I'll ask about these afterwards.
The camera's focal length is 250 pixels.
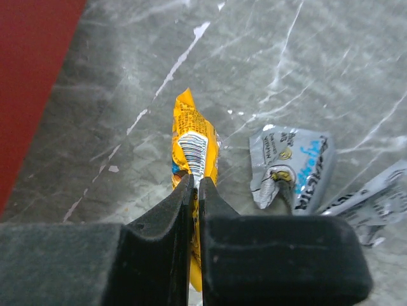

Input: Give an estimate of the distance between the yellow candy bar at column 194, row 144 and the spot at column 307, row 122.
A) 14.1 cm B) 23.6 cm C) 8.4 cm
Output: A
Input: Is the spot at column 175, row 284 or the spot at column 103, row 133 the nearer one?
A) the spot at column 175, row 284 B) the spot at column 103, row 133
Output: A
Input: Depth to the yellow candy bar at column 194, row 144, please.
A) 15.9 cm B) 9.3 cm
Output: A
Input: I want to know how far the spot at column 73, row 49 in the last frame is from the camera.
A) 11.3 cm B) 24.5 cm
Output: B
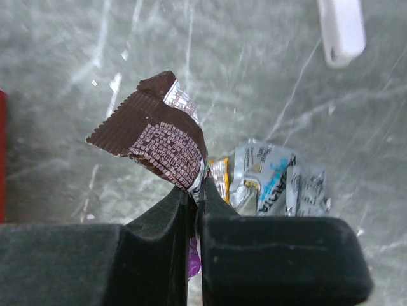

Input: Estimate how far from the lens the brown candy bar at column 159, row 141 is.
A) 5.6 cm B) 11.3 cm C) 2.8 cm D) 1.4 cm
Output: B
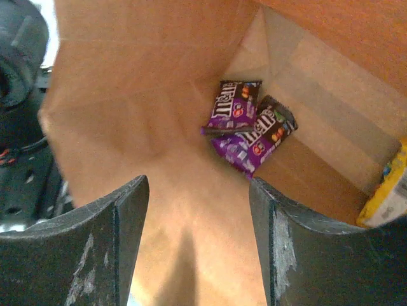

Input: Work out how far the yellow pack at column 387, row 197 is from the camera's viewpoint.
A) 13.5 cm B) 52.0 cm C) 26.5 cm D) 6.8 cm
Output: C
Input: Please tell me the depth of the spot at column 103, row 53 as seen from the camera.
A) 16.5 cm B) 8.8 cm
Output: A
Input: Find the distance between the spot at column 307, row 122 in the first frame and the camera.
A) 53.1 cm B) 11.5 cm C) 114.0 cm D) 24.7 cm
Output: D
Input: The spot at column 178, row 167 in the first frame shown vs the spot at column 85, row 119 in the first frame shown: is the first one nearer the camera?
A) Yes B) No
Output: A
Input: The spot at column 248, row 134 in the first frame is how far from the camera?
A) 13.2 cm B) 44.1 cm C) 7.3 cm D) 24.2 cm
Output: D
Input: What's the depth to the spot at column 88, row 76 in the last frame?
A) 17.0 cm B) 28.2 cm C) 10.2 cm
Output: A
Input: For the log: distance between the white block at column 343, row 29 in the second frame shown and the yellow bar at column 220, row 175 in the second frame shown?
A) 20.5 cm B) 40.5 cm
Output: A
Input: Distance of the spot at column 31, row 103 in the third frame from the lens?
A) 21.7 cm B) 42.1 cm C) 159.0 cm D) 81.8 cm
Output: A
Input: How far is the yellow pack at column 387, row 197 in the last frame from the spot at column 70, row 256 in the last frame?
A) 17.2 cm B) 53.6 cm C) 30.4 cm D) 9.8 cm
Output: C
